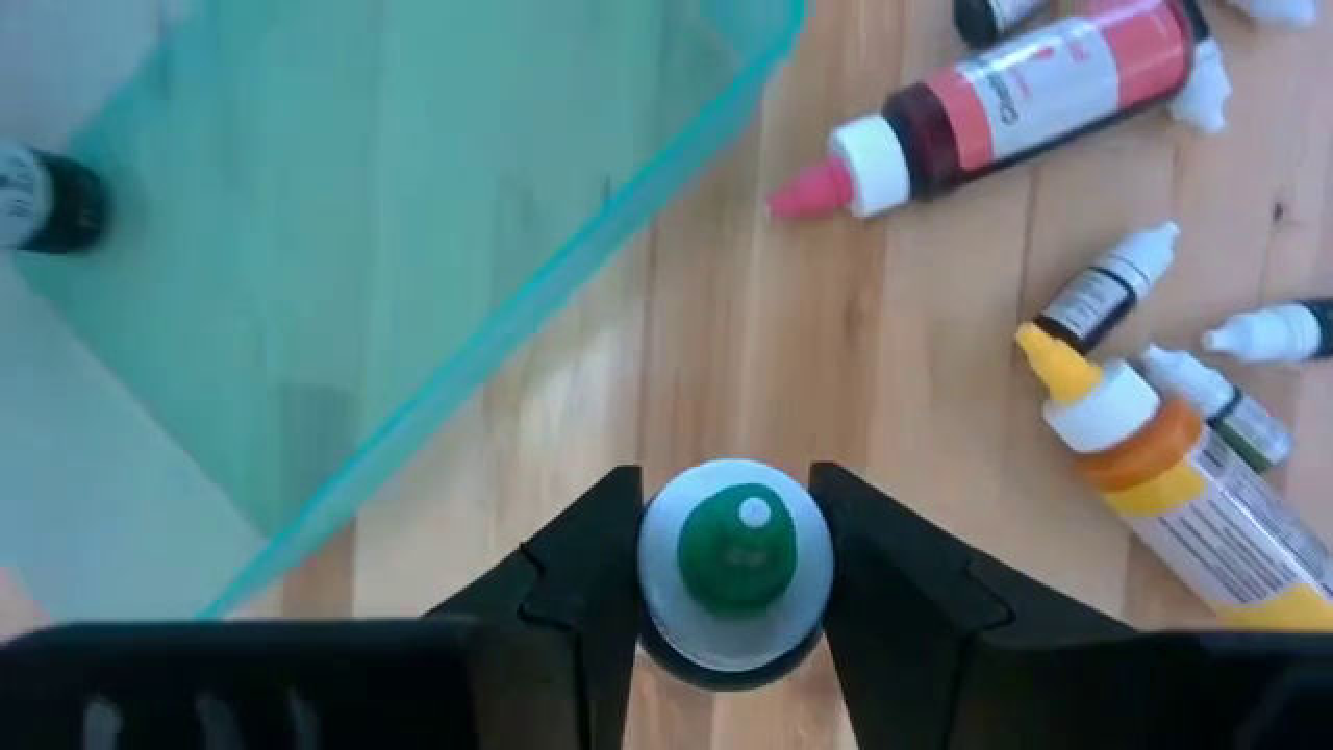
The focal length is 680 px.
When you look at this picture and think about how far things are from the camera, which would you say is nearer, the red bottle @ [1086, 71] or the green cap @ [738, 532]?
the green cap
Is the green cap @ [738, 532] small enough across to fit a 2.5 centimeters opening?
yes
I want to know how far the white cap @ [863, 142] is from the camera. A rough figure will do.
about 19 centimeters
